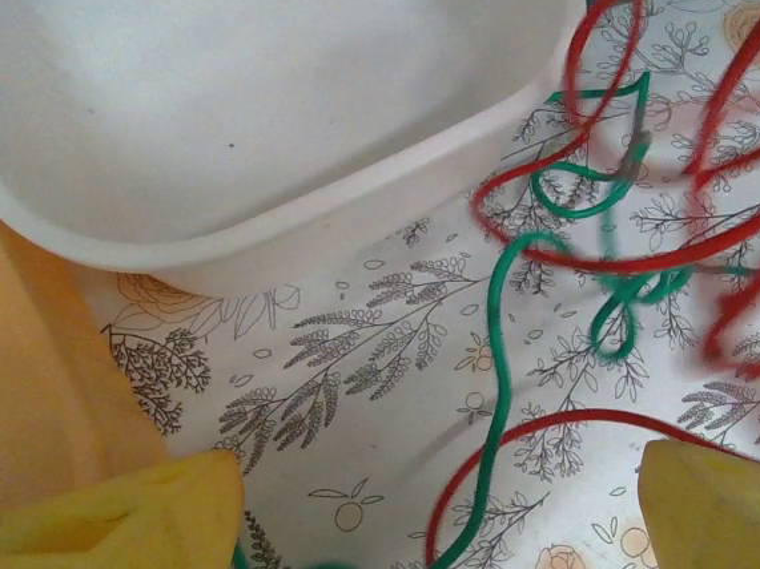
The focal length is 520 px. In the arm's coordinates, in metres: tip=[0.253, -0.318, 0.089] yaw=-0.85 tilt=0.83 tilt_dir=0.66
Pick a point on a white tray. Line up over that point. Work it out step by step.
White tray: at (220, 128)
Where the gripper would land: (424, 477)
Offset right in the picture ≈ -0.076 m
Offset up in the picture ≈ 0.124 m
Picture right, in the arm's axes = (cos(yaw), sin(yaw)) = (cos(-0.85), sin(-0.85)) = (0.660, -0.751)
Picture up, in the arm's axes = (-sin(yaw), cos(yaw)) = (0.751, 0.660)
Move = offset right × picture right + offset up × picture up = -0.076 × (0.660, -0.751) + 0.124 × (0.751, 0.660) = (0.043, 0.139) m
Goal = tip + move = (0.253, -0.318) + (0.043, 0.139) = (0.296, -0.179) m
Length of the move = √(0.043² + 0.139²) = 0.145 m
Lined up before the move (within 0.02 m)? 0.145 ≥ 0.02, so no
